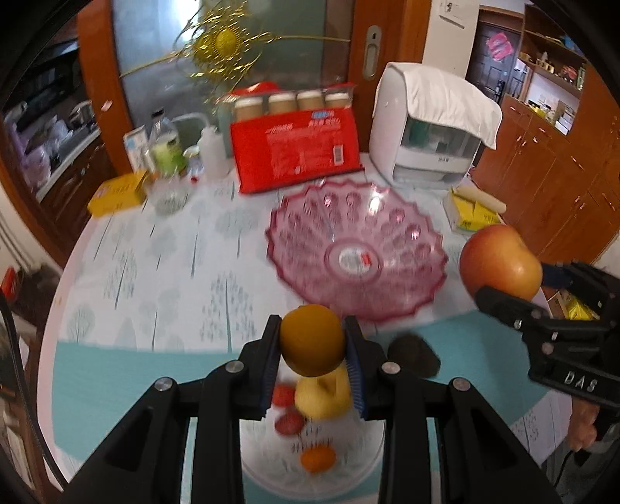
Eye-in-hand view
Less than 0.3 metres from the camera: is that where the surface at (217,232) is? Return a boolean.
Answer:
False
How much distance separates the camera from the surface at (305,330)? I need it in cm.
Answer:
10.1
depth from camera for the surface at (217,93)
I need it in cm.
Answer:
46.4
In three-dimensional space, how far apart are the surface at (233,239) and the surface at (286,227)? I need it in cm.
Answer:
11.2
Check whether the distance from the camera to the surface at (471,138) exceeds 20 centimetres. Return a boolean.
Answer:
True
